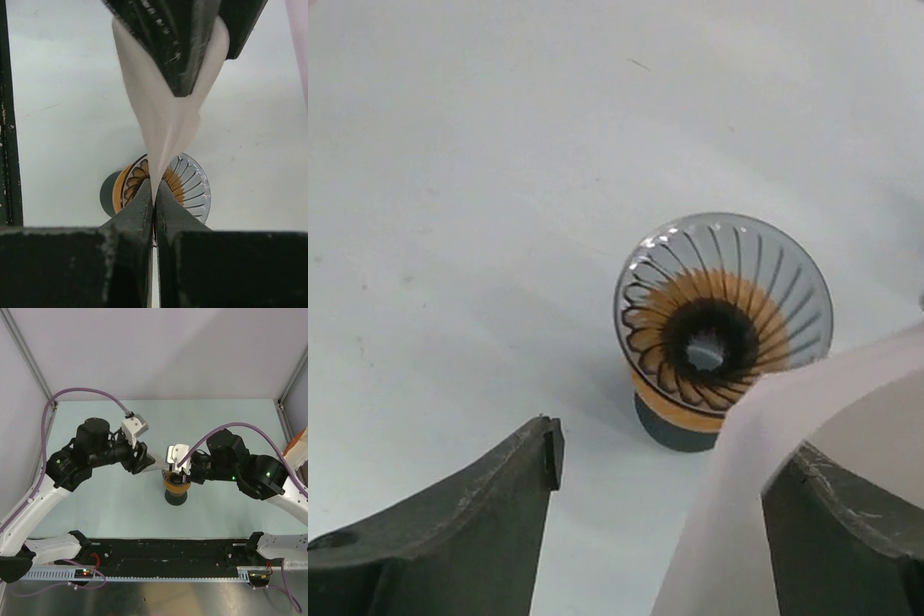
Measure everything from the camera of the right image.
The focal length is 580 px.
**Question:** Along the tool's pointing axis, how far past the tip is the dripper located at (723,320)? Measure in millimetres.
**Answer:** Roughly 162 mm ahead of the tips.

**Question:** Where's the dripper located at (723,320) relative to the claw, left or right?
**Answer:** Right, I think.

